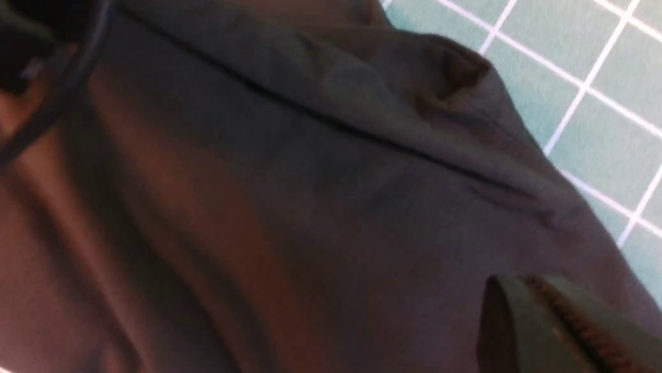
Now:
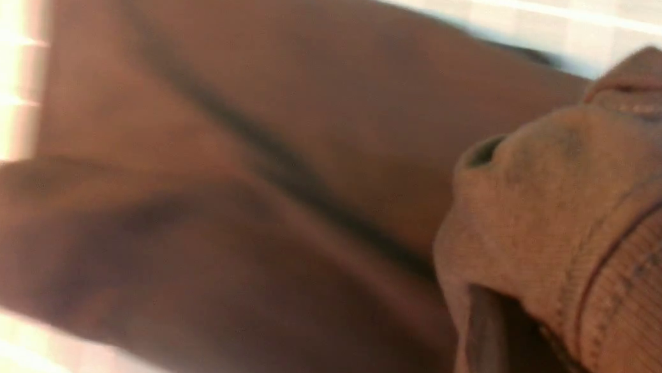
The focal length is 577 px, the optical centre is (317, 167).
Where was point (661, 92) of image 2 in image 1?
moved
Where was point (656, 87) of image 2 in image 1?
moved
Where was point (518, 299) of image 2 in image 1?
on the gripper
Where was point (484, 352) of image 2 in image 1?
on the gripper
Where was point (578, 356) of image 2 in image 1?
on the gripper
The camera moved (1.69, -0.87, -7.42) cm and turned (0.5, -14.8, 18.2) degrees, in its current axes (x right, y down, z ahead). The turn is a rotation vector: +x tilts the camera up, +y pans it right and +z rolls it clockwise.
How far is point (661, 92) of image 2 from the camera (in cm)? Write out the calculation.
In image 1: it moved, so can't triangulate
Estimated depth ≈ 11.7 cm
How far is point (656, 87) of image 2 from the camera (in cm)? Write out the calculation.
In image 1: it moved, so can't triangulate
Estimated depth ≈ 11.7 cm
